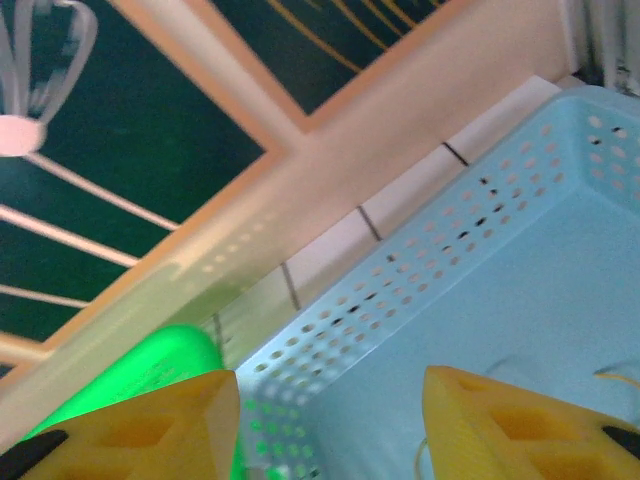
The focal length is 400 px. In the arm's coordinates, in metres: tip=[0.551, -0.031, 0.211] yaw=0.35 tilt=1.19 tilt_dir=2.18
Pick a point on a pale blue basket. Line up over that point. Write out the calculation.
Pale blue basket: pixel (520, 301)
Going straight down, the gripper lands at: (514, 476)
Offset right in the image ≈ 0.033 m
Offset up in the image ≈ 0.097 m
Image right, in the arm's axes = (cos(yaw), sin(yaw)) = (cos(0.35), sin(0.35)) = (0.939, 0.343)
Image up, in the arm's axes = (-sin(yaw), cos(yaw)) = (-0.343, 0.939)
Move = offset right × image right + offset up × image up = 0.033 × (0.939, 0.343) + 0.097 × (-0.343, 0.939) = (-0.002, 0.102) m
New position = tip + move = (0.551, -0.031) + (-0.002, 0.102) = (0.549, 0.071) m
Distance to move = √((-0.002)² + 0.102²) = 0.102 m
Already lined up (within 0.02 m)? 0.102 ≥ 0.02, so no
